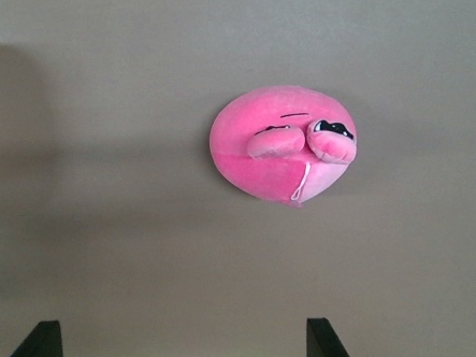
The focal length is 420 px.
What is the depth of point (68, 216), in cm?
66.3
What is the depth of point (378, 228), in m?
0.642
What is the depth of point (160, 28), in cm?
58.9
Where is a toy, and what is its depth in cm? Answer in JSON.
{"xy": [282, 141], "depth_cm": 42.5}
